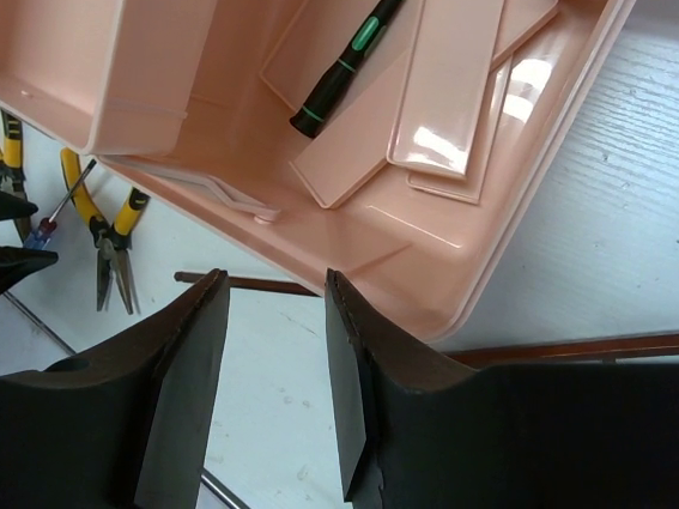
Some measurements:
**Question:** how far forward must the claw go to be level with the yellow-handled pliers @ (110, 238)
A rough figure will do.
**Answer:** The forward offset of the yellow-handled pliers @ (110, 238) from the gripper's fingertips along the approach axis is 163 millimetres.

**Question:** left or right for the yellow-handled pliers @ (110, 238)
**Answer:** In this image, the yellow-handled pliers @ (110, 238) sit on the gripper's left.

